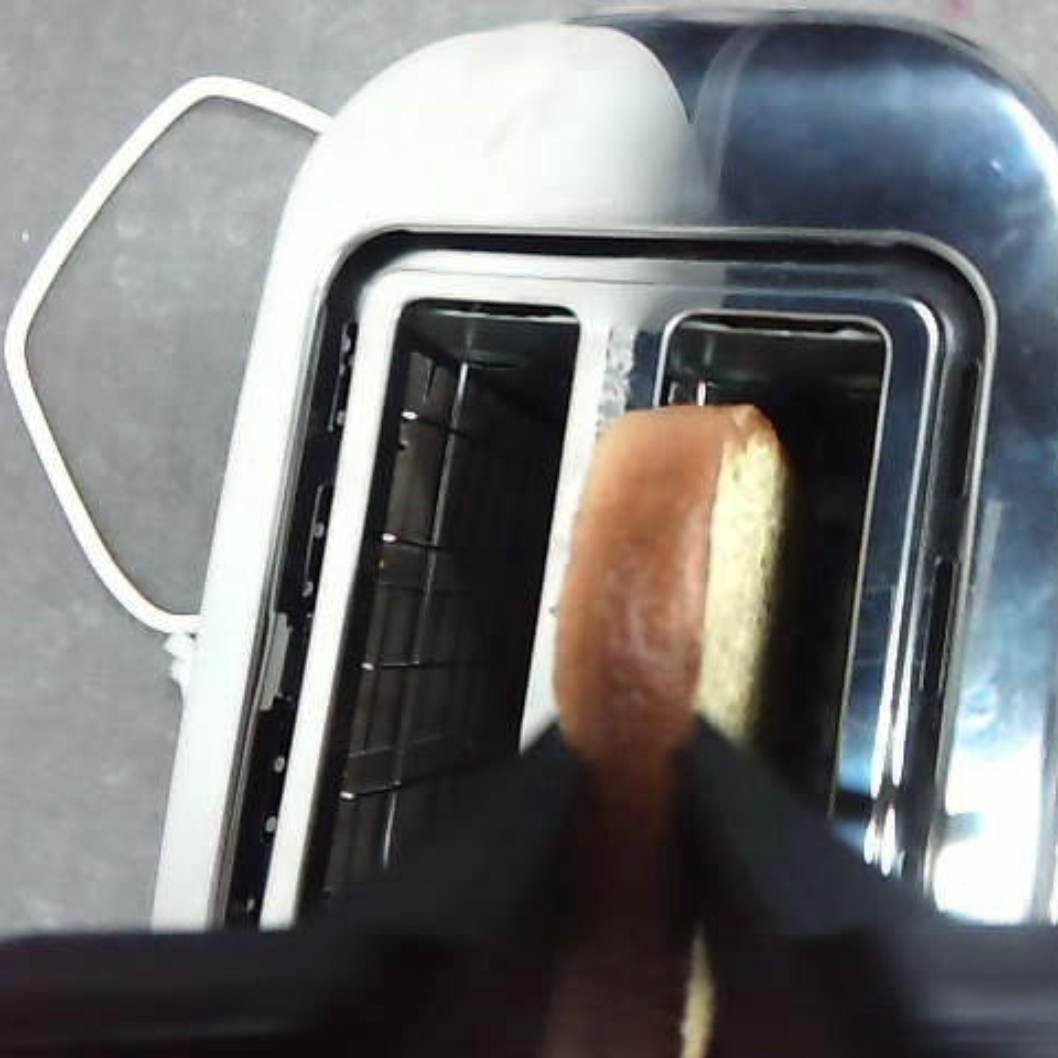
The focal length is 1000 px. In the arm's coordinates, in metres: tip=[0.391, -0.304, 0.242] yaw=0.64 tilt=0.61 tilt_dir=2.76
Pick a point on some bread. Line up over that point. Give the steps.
Bread: pixel (668, 585)
Spot straight below the gripper: (637, 770)
Gap right in the image ≈ 0.011 m
Gap up in the image ≈ 0.021 m
Image right, in the arm's axes = (cos(yaw), sin(yaw)) = (cos(0.64), sin(0.64)) = (0.802, 0.597)
Image up, in the arm's axes = (-sin(yaw), cos(yaw)) = (-0.597, 0.802)
Move = gap right × image right + gap up × image up = 0.011 × (0.802, 0.597) + 0.021 × (-0.597, 0.802) = (-0.004, 0.023) m
New position = tip + move = (0.391, -0.304) + (-0.004, 0.023) = (0.387, -0.281) m
Length of the move = √((-0.004)² + 0.023²) = 0.023 m
Lined up before moving (within 0.02 m)? 0.023 ≥ 0.02, so no
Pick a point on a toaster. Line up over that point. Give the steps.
Toaster: pixel (816, 219)
Spot straight below the gripper: (637, 770)
Gap right in the image ≈ 0.019 m
Gap up in the image ≈ 0.087 m
Image right, in the arm's axes = (cos(yaw), sin(yaw)) = (cos(0.64), sin(0.64)) = (0.802, 0.597)
Image up, in the arm's axes = (-sin(yaw), cos(yaw)) = (-0.597, 0.802)
Move = gap right × image right + gap up × image up = 0.019 × (0.802, 0.597) + 0.087 × (-0.597, 0.802) = (-0.037, 0.081) m
New position = tip + move = (0.391, -0.304) + (-0.037, 0.081) = (0.354, -0.223) m
Length of the move = √((-0.037)² + 0.081²) = 0.089 m
Lined up before moving (within 0.02 m)? 0.089 ≥ 0.02, so no
